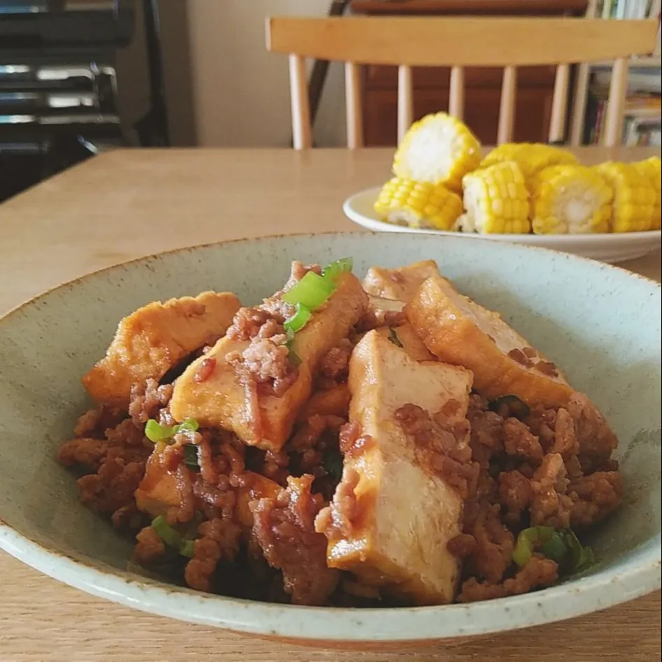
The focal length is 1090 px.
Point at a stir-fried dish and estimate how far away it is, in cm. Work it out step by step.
Location: (344, 443)
Endpoints: (80, 418), (617, 472)
Size in the image = √((617 − 80)² + (472 − 418)²) = 540 px
True size ≈ 15.0 cm
Distance = focal length × true size / size in the image = 1090 × 15.0 / 540 = 30.3 cm
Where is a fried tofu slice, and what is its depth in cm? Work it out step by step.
Location: (396, 479)
Endpoints: (389, 341), (396, 595)
Size in the image = √((396 − 389)² + (595 − 341)²) = 254 px
True size ≈ 6.3 cm
Distance = focal length × true size / size in the image = 1090 × 6.3 / 254 = 27.0 cm
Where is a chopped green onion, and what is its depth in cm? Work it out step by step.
Location: (553, 548)
Endpoints: (517, 540), (595, 557)
Size in the image = √((595 − 517)² + (557 − 540)²) = 80 px
True size ≈ 2.1 cm
Distance = focal length × true size / size in the image = 1090 × 2.1 / 80 = 28.6 cm
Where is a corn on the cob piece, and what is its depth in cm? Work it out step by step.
Location: (529, 156)
Endpoints: (485, 156), (576, 157)
Size in the image = √((576 − 485)² + (157 − 156)²) = 91 px
True size ≈ 4.7 cm
Distance = focal length × true size / size in the image = 1090 × 4.7 / 91 = 56.3 cm
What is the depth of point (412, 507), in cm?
26.7
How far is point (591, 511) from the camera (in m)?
0.308
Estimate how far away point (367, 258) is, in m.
0.414
